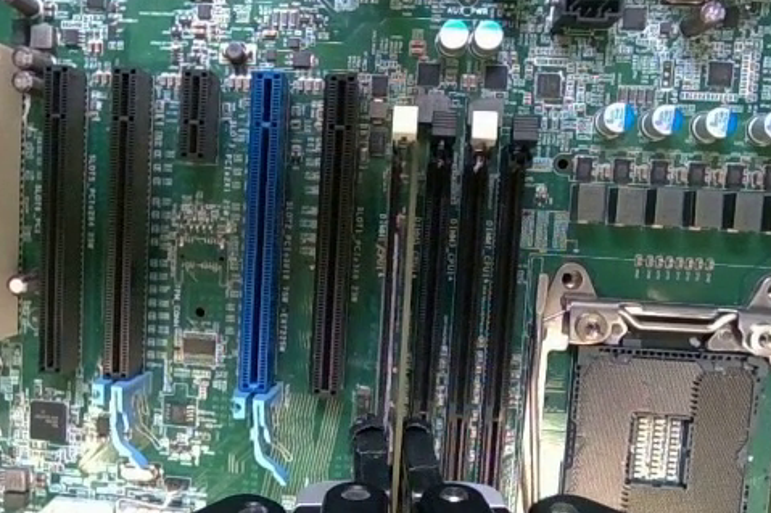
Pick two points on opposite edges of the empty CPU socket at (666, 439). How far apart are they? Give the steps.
True size ≈ 4.7 cm
Edges: (572, 423), (739, 453)
Apparent size = √((739 − 572)² + (453 − 423)²) = 170 px
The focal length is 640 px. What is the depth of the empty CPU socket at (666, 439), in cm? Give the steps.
Distance = focal length × true size ÷ apparent size = 640 × 4.7 ÷ 170 = 17.7 cm
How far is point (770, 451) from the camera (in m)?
0.18
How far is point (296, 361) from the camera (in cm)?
18.9
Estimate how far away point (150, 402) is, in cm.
19.4
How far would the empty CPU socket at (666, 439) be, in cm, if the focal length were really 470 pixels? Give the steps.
Distance = focal length × true size ÷ apparent size = 470 × 4.7 ÷ 170 = 13.0 cm
